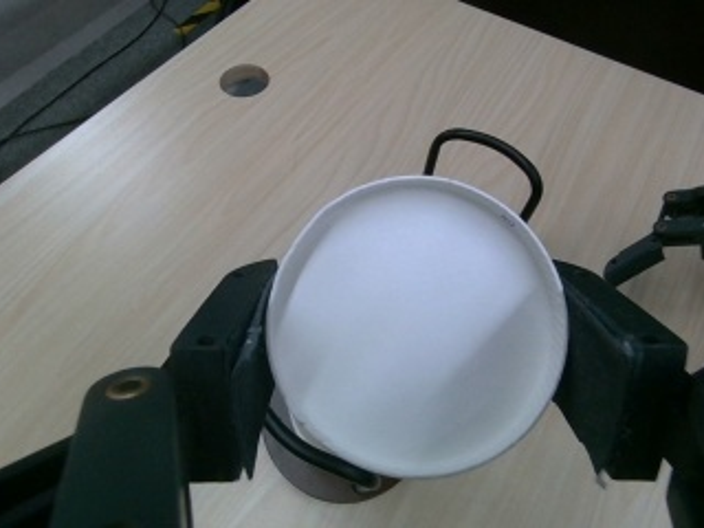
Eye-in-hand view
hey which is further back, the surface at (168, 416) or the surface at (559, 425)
the surface at (559, 425)
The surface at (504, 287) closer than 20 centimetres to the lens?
yes
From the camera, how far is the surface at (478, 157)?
42.7 centimetres
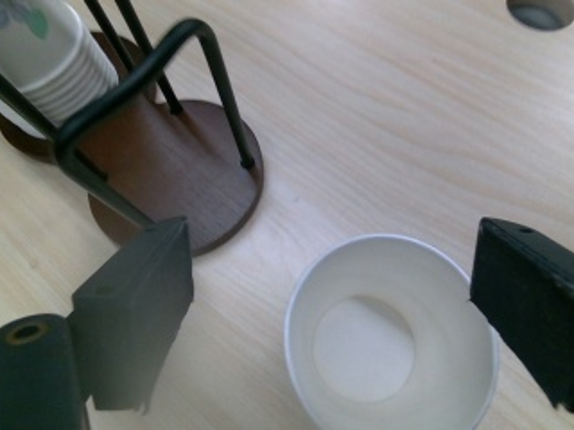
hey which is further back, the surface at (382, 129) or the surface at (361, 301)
the surface at (382, 129)
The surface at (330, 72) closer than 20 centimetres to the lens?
no
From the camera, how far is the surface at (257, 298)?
21.5 centimetres
